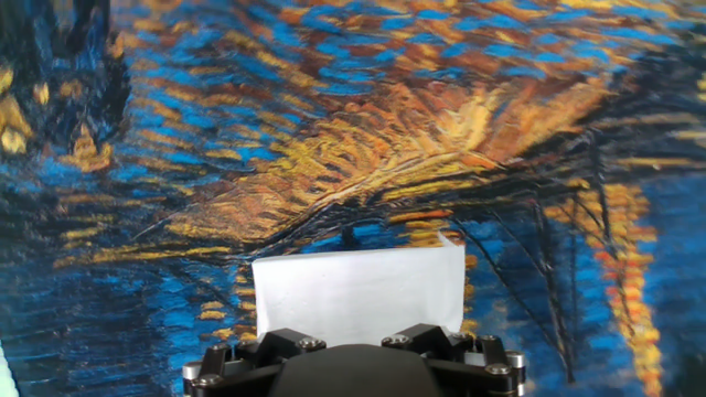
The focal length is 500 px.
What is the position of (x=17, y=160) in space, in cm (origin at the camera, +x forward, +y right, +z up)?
(37.4, -25.6, 3.4)

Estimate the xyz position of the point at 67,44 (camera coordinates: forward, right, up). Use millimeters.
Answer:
(377, -219, 121)

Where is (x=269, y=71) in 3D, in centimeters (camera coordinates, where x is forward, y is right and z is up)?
(37.9, -6.7, 10.2)

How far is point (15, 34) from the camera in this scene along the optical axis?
14.83 inches

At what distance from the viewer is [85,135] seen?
37.6cm

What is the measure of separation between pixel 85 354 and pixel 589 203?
1.301 feet

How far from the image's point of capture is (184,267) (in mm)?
375

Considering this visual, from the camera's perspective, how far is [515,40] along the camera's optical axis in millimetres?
383

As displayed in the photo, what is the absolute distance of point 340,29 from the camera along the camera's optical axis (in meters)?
0.38

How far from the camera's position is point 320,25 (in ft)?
1.25

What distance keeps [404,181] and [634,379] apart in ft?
0.76

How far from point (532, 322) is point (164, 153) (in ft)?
1.00

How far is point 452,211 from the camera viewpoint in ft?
1.24

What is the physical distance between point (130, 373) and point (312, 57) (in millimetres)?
273

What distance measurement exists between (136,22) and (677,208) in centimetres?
43.6

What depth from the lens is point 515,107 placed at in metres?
0.38

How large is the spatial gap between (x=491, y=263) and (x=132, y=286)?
0.886 ft

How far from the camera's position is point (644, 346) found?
0.38 m
